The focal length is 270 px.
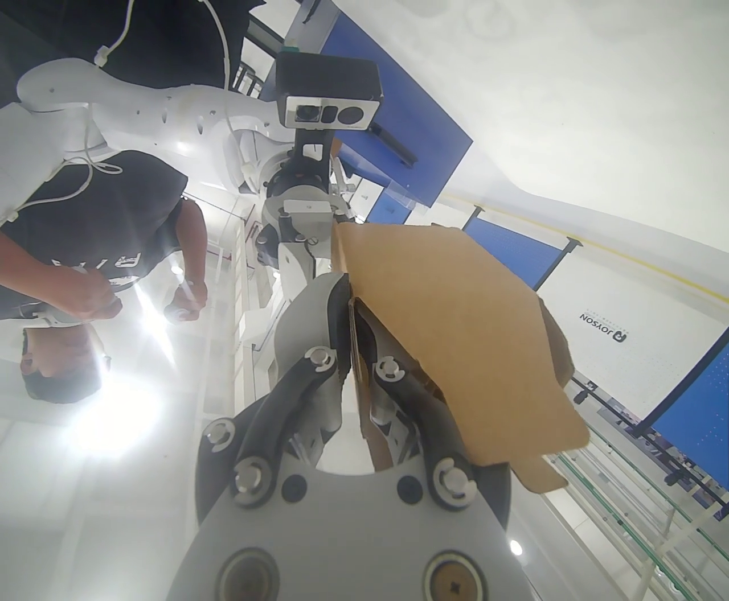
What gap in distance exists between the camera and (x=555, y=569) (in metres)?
3.383

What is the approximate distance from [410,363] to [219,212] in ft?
27.615

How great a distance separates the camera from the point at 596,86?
0.261 m

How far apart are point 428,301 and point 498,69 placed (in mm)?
399

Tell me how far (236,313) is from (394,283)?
25.818 ft

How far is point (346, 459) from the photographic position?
4.433 meters

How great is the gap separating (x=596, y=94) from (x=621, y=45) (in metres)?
0.080

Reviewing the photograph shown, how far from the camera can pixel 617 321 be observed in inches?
93.11

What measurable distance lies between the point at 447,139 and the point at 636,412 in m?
2.904

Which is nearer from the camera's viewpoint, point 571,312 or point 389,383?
point 389,383

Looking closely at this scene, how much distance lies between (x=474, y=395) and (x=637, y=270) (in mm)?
3450

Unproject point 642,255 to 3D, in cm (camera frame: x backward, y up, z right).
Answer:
(-210.8, 37.0, 240.5)

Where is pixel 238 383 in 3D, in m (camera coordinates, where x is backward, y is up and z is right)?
(-6.007, -1.853, -2.587)

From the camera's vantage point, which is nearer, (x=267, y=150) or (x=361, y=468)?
(x=267, y=150)

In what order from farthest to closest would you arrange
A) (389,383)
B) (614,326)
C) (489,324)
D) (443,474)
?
(614,326) > (489,324) > (389,383) > (443,474)

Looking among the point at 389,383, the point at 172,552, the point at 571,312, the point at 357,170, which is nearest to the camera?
the point at 389,383

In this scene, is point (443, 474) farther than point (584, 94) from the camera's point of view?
No

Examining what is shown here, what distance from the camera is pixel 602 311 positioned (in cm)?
248.0

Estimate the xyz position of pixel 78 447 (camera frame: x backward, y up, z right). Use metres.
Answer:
(-4.475, -2.638, -4.947)

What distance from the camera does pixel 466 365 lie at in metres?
0.089

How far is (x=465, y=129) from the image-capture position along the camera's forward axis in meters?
0.538

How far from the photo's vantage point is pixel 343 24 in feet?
1.357

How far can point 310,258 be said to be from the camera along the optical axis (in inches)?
7.55
